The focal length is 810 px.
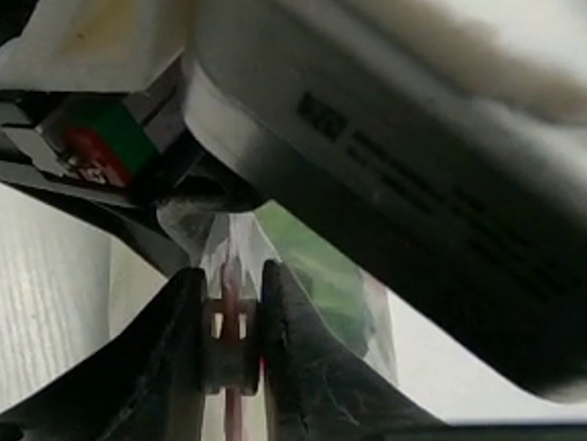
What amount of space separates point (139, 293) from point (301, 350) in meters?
0.29

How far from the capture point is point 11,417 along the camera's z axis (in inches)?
3.20

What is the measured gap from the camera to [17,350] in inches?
14.46

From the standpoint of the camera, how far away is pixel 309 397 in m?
0.09

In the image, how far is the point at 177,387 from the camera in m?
0.10

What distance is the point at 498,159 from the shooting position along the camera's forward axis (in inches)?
1.90

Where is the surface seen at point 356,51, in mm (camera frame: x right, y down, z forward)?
(4, -10, 50)

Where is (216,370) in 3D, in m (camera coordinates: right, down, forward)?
(-0.013, 0.025, 0.134)

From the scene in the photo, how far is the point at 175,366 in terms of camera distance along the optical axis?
0.10 metres

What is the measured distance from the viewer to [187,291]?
0.415 ft

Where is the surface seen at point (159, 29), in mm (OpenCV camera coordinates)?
(-11, -16, 66)

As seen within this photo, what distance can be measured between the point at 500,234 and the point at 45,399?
0.181ft

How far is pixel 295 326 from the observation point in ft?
0.36

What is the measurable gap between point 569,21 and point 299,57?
0.02 meters

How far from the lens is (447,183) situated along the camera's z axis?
5.4 cm
